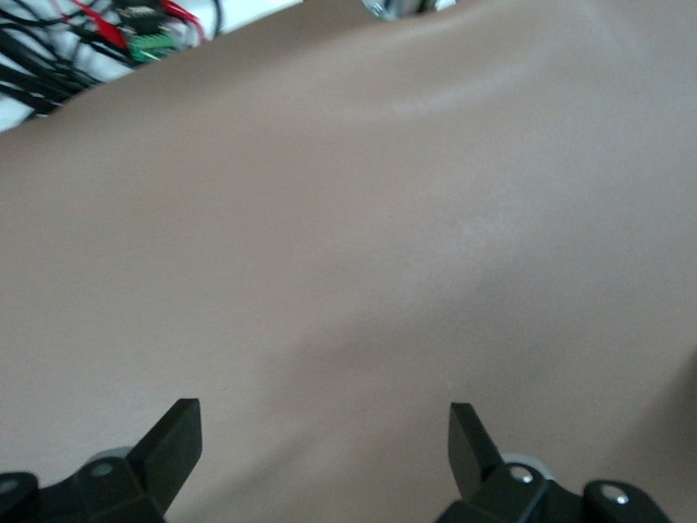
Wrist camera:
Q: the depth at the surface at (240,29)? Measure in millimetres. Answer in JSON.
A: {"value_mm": 335}
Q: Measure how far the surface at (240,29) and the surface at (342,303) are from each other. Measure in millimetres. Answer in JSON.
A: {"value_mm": 234}
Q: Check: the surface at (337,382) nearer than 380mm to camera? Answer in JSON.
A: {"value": true}
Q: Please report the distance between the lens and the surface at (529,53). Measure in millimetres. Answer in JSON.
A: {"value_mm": 361}
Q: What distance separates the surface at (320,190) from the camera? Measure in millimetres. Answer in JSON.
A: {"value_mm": 315}
